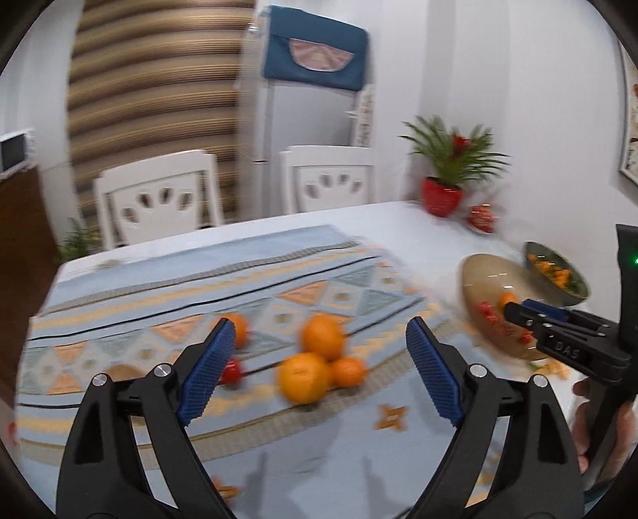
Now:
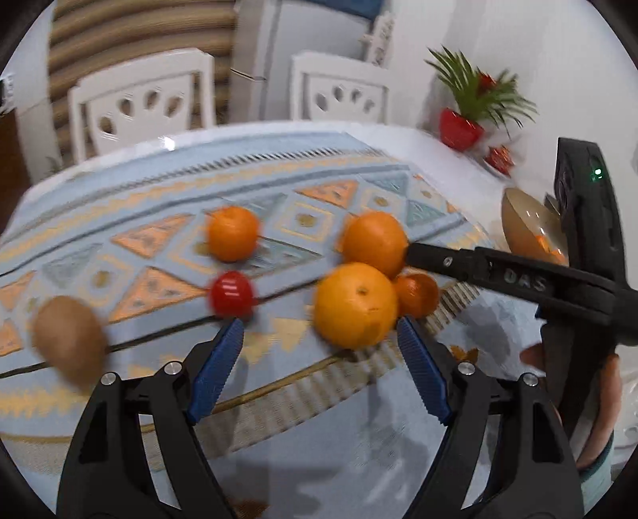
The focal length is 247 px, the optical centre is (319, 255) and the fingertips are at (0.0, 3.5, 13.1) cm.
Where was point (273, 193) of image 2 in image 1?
[261, 297]
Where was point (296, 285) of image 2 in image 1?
[271, 364]
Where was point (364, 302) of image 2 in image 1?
[303, 378]
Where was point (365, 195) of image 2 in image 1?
[330, 293]
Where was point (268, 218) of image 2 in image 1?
[256, 318]
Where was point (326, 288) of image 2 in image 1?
[285, 368]
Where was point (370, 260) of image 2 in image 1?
[316, 350]
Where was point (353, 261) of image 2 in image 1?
[305, 350]
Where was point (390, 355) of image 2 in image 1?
[333, 407]
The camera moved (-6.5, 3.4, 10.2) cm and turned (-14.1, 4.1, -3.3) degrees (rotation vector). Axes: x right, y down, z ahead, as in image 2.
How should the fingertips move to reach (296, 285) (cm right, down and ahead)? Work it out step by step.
Same point in image 1: (271, 364)
Lens distortion: too large to triangulate
Depth by eye ≈ 18.9 cm
Right of the camera = (x − centre x) × depth ÷ focal length = (296 − 319) × 18.9 ÷ 247 = -1.8 cm
Down from the camera = (y − centre y) × depth ÷ focal length = (285 − 255) × 18.9 ÷ 247 = 2.3 cm
From the fingertips = (right, down, depth) − fingertips = (-1.8, 2.3, 18.9) − (0.0, 3.5, 13.1) = (-1.8, -1.2, 5.8) cm
Would closing now pinch that exact spot? no
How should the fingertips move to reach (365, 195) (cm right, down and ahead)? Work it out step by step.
Same point in image 1: (330, 293)
Lens distortion: small
Corrected for the turn = (330, 293) rotated by (14.1, -4.1, 3.3) degrees = (312, 232)
Shift in x = 312 − 365 = -53 px
Pixels from centre = 312 − 319 = -7 px
Depth = (focal length × move right − pixels from centre × move ahead) ÷ shift = (247 × (-6.5) − (-7) × 10.2) ÷ (-53) = (-1605.5 − (-71.4)) ÷ (-53) = -1534.1 ÷ (-53) = 28.9 cm
Right of the camera ≈ 5.6 cm
Down from the camera ≈ -7.2 cm
From the fingertips = (right, down, depth) − fingertips = (5.6, -7.2, 28.9) − (0.0, 3.5, 13.1) = (5.6, -10.7, 15.8) cm
Would closing now pinch that exact spot? no
